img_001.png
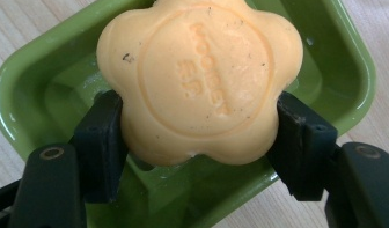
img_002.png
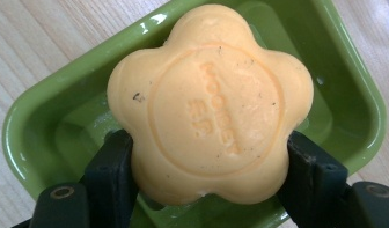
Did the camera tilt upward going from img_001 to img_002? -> yes
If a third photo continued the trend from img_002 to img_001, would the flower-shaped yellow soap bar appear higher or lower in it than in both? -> higher
